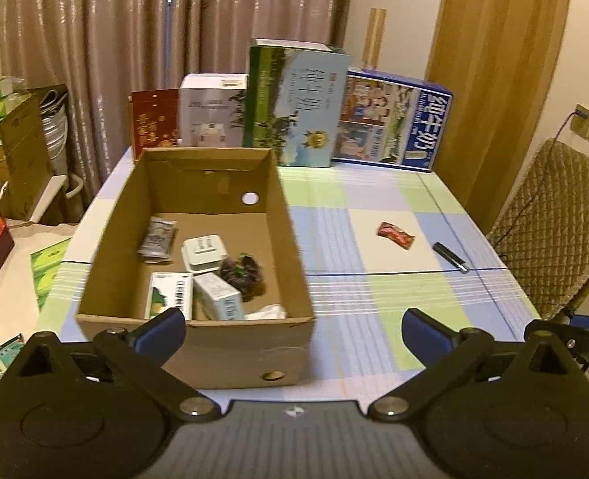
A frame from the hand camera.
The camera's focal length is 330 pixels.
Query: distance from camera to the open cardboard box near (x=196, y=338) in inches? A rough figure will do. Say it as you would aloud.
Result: ten inches
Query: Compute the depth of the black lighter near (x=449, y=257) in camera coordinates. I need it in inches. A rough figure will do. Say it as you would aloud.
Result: twenty-two inches
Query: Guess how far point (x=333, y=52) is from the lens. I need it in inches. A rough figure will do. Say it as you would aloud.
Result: twenty-three inches
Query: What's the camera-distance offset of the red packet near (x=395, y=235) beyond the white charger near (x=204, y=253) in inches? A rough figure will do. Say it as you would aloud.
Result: five inches
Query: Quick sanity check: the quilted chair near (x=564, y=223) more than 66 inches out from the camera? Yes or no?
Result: no
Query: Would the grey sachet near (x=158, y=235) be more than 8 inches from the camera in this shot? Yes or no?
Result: yes
